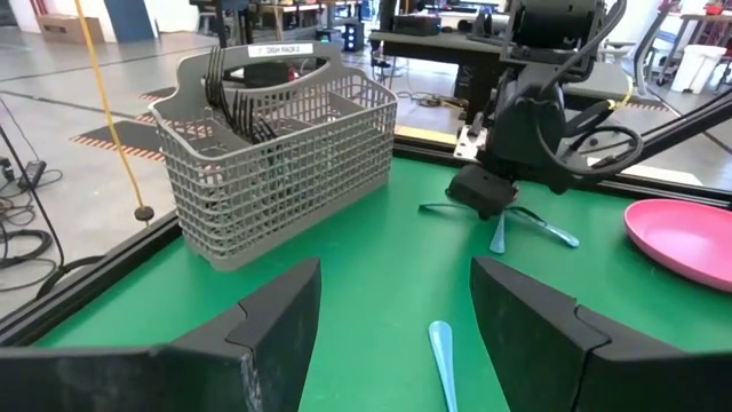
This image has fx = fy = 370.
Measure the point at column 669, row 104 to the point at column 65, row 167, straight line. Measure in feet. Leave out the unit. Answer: 17.7
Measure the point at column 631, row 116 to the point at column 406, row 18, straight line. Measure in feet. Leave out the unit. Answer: 10.9
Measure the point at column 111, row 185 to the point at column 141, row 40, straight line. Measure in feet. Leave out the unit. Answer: 14.5
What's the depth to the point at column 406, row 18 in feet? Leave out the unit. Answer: 3.8
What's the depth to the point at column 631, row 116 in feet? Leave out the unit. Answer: 11.3
